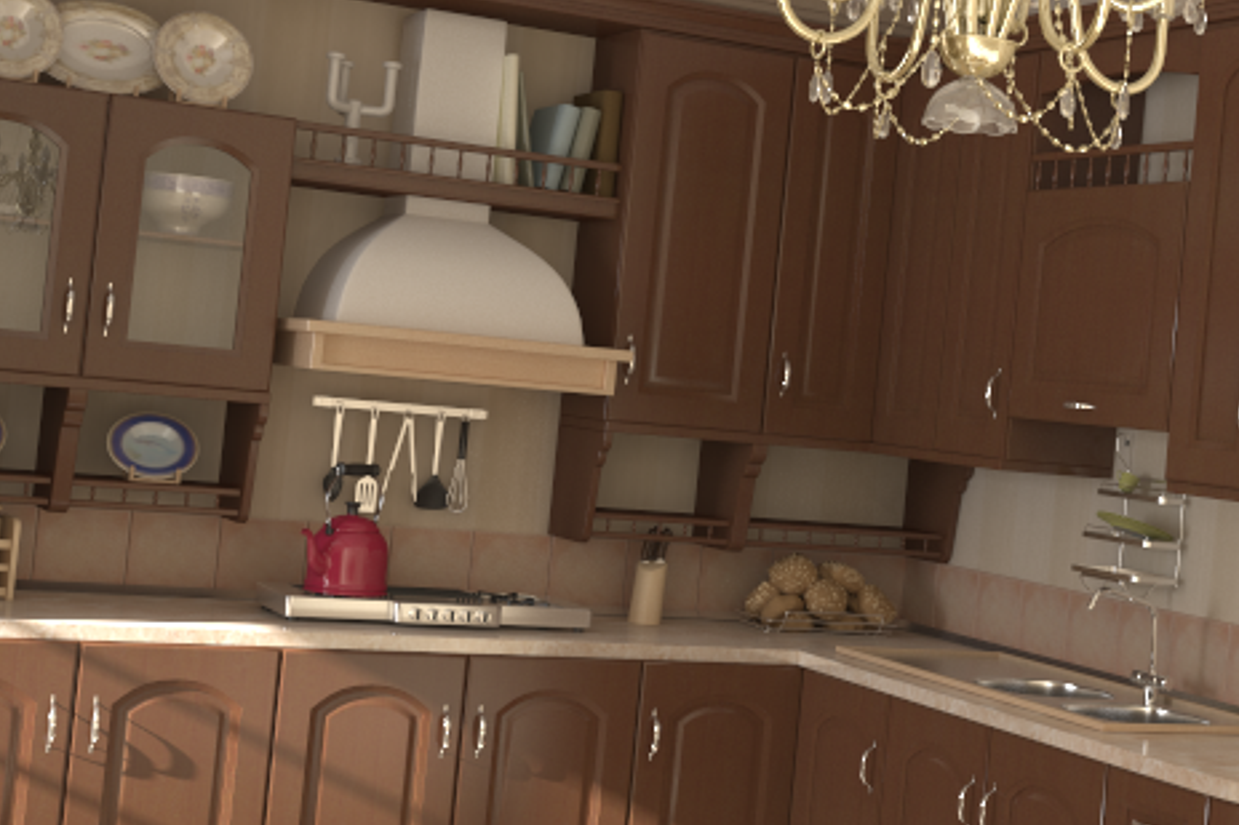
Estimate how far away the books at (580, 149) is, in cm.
564.4
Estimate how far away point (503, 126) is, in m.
5.55
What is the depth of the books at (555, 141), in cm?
562.9
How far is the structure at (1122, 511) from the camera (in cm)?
524.3
